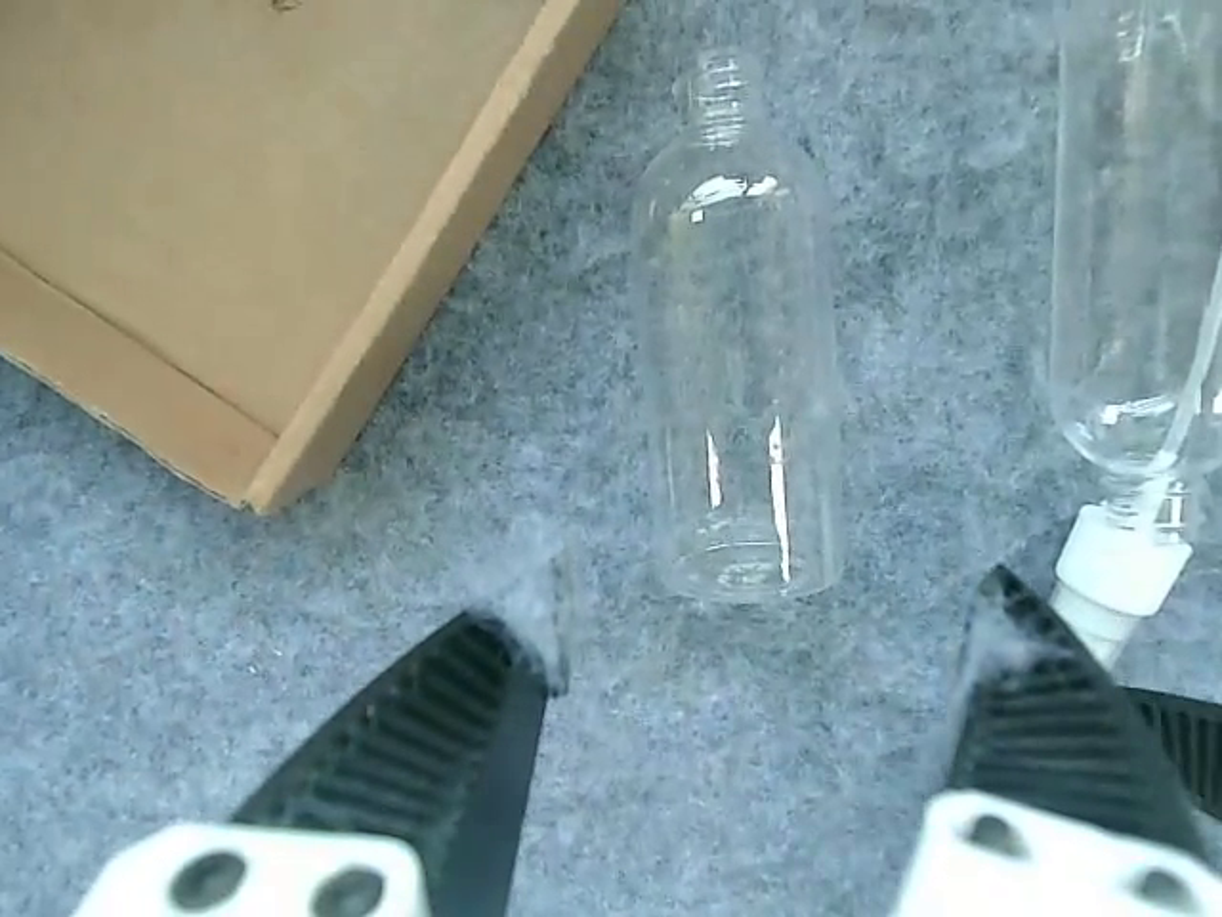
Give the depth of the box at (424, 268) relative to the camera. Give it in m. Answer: 0.175 m
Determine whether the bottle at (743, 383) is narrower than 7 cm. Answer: Yes
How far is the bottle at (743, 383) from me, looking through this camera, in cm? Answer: 20.7 cm
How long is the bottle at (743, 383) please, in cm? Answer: 13.1 cm
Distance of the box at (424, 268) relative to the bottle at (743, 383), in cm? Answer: 7.9 cm
